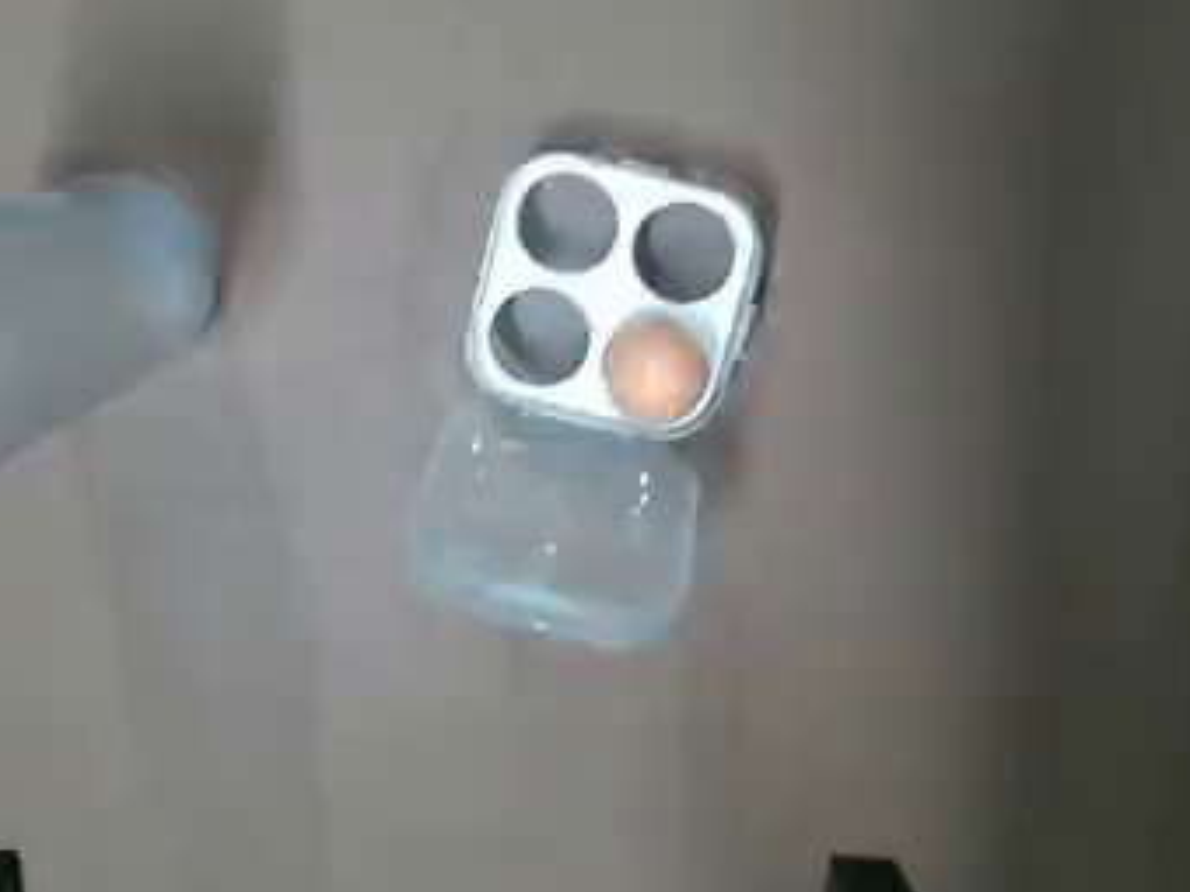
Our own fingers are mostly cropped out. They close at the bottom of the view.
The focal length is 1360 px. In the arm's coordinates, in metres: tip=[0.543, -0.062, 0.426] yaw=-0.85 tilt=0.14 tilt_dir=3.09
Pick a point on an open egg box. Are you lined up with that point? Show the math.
Open egg box: at (607, 299)
Spot straight below the gripper: (597, 342)
Gap right in the picture ≈ 0.003 m
Gap up in the picture ≈ 0.017 m
Picture right, in the arm's axes = (cos(yaw), sin(yaw)) = (cos(-0.85), sin(-0.85)) = (0.660, -0.751)
Picture up, in the arm's axes = (-sin(yaw), cos(yaw)) = (0.751, 0.660)
Move = gap right × picture right + gap up × picture up = 0.003 × (0.660, -0.751) + 0.017 × (0.751, 0.660) = (0.015, 0.009) m
Target = tip + move = (0.543, -0.062) + (0.015, 0.009) = (0.558, -0.053) m
Distance to move = √(0.015² + 0.009²) = 0.017 m
Lined up (within 0.02 m)? 0.017 < 0.02, so yes
